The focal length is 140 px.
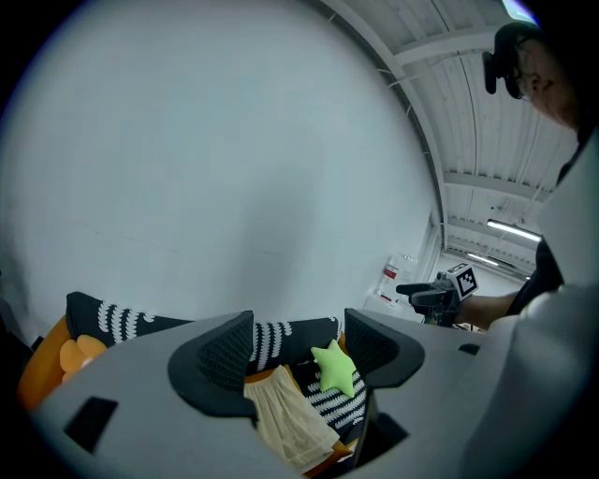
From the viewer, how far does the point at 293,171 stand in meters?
0.56

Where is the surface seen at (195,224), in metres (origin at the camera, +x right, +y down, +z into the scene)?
(-0.354, -0.061, 0.416)

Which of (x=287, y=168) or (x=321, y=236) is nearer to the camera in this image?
(x=287, y=168)

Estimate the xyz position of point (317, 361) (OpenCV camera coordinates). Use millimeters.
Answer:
(110, 711, 686)

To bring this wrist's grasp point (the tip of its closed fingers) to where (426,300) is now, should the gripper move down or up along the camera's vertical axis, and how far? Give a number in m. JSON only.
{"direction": "down", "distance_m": 0.073}

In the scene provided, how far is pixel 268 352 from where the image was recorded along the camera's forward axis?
0.59m

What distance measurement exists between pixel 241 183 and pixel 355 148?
666 millimetres

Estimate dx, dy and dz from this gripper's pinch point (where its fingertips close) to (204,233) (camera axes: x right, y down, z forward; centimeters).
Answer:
(-33.8, -8.3, 33.0)

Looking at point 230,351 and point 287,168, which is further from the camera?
point 287,168

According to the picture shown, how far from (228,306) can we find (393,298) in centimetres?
127.2

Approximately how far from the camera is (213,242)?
0.46 metres

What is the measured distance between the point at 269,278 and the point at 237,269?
148mm

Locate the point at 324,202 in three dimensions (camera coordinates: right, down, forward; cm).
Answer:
(12.3, -19.4, 67.3)

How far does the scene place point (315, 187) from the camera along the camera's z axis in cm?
62.7

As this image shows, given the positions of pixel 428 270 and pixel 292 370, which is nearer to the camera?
pixel 292 370

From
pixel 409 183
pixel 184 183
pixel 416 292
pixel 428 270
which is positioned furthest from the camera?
pixel 428 270

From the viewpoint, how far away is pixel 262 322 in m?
0.65

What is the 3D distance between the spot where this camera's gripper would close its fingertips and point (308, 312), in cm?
78.4

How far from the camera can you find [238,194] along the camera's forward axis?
469mm

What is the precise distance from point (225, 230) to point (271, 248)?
20.1 cm

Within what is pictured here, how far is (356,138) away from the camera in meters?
0.69

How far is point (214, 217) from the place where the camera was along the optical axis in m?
0.45

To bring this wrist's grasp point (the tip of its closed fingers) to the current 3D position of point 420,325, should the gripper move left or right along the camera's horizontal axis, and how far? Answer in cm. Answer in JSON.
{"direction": "right", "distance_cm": 5.0}

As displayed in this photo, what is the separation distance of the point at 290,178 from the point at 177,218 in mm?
448

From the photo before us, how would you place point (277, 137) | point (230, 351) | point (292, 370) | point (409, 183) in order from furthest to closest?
point (409, 183) > point (292, 370) > point (277, 137) > point (230, 351)

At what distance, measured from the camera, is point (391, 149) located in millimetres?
894

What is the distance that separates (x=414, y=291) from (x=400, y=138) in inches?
54.46
